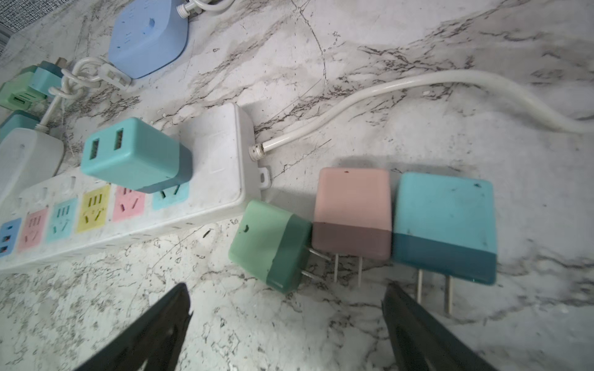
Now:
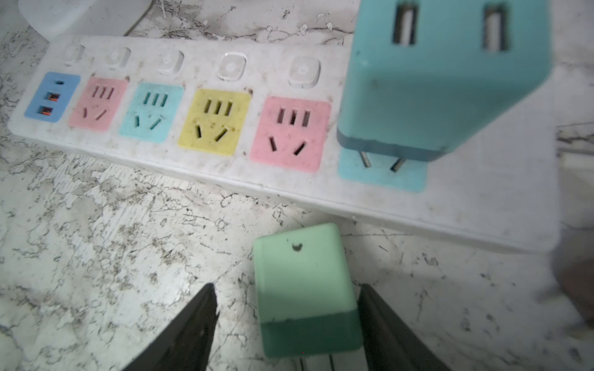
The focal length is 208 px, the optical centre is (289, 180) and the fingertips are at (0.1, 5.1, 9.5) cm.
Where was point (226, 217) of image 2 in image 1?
[130, 261]
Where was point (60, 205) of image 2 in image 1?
[30, 315]
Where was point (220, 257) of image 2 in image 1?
[131, 287]
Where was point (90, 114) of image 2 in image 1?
[29, 238]
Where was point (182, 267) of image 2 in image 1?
[111, 307]
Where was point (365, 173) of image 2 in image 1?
[163, 201]
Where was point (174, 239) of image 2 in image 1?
[103, 293]
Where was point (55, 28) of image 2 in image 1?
[2, 194]
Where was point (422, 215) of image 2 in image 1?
[187, 211]
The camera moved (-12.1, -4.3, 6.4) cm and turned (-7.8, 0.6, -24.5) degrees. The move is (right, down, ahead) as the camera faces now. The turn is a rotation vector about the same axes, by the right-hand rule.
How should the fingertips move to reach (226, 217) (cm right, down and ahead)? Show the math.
In image 1: (130, 261)
Lens distortion: small
With the camera's turn undone = (130, 261) rotated by (7.8, -0.6, 24.5) degrees = (117, 160)
Disparity in x = 117 − 226 = -109 px
Pixels from centre = 117 − 289 = -172 px
Depth = (focal length × move right − pixels from centre × move ahead) ÷ disparity = (208 × (-12.1) − (-172) × 6.4) ÷ (-109) = (-2516.8 − (-1100.8)) ÷ (-109) = -1416 ÷ (-109) = 13.0 cm
Right of the camera = (x − centre x) × depth ÷ focal length = (226 − 289) × 13.0 ÷ 208 = -3.9 cm
Down from the camera = (y − centre y) × depth ÷ focal length = (217 − 180) × 13.0 ÷ 208 = 2.3 cm
Offset = (right, down, depth) − fingertips = (-3.9, 2.3, 13.0) − (0.1, 5.1, 9.5) = (-4.0, -2.8, 3.5) cm
Between the fingers? no
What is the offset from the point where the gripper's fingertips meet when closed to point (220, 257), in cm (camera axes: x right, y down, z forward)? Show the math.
In image 1: (131, 287)
Lens distortion: small
With the camera's turn undone = (131, 287) rotated by (7.8, -0.6, 24.5) degrees = (110, 183)
Disparity in x = 110 − 220 = -110 px
Pixels from centre = 110 − 289 = -179 px
Depth = (focal length × move right − pixels from centre × move ahead) ÷ disparity = (208 × (-12.1) − (-179) × 6.4) ÷ (-110) = (-2516.8 − (-1145.6)) ÷ (-110) = -1371.2 ÷ (-110) = 12.5 cm
Right of the camera ≈ -4.2 cm
Down from the camera ≈ 4.4 cm
Offset = (right, down, depth) − fingertips = (-4.2, 4.4, 12.5) − (0.1, 5.1, 9.5) = (-4.3, -0.7, 3.0) cm
Between the fingers? no
